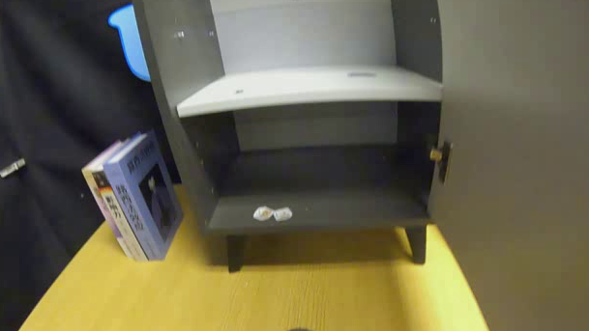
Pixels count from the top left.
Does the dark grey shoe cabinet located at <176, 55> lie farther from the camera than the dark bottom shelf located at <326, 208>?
No.

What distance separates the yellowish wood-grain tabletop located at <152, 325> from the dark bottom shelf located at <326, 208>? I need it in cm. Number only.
35.4

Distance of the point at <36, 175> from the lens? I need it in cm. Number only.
78.8

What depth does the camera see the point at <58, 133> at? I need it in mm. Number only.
774

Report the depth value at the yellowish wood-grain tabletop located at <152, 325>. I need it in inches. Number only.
16.0

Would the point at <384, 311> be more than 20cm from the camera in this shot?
Yes.

